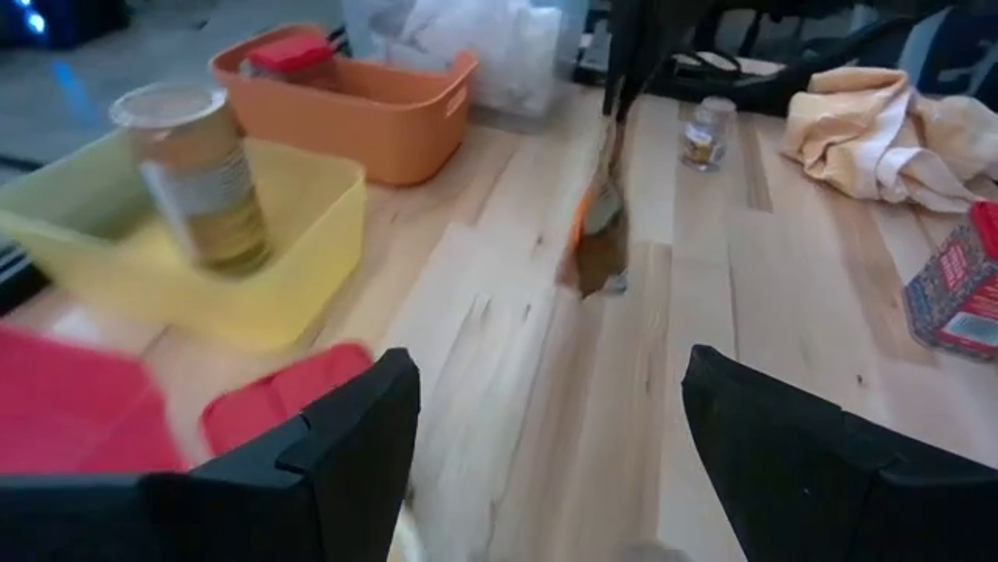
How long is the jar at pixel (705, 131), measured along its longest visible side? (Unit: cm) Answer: Looks like 6.9 centimeters.
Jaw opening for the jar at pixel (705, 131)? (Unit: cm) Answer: Around 3.9 centimeters, I'd say.
